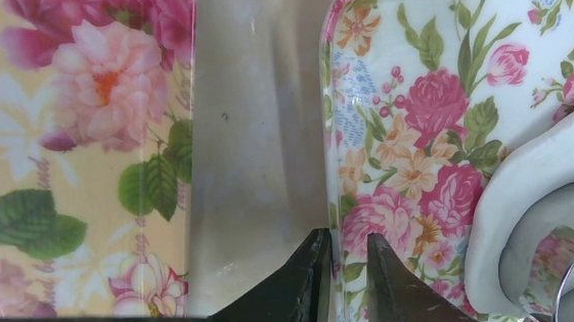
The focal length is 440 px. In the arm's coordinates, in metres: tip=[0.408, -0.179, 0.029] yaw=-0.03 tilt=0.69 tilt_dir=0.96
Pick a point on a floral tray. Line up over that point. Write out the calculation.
Floral tray: pixel (478, 44)
Going straight down, the gripper lands at: (336, 235)
Gap right in the image ≈ 0.053 m
Gap up in the image ≈ 0.065 m
Image right, in the arm's axes = (cos(yaw), sin(yaw)) = (cos(-0.03), sin(-0.03)) = (1.000, -0.030)
Image up, in the arm's axes = (-sin(yaw), cos(yaw)) = (0.030, 1.000)
Move = gap right × image right + gap up × image up = 0.053 × (1.000, -0.030) + 0.065 × (0.030, 1.000) = (0.055, 0.063) m
Goal = tip + move = (0.408, -0.179) + (0.055, 0.063) = (0.463, -0.116) m
Distance to move = √(0.055² + 0.063²) = 0.084 m
Already lined up (within 0.02 m)? 0.084 ≥ 0.02, so no
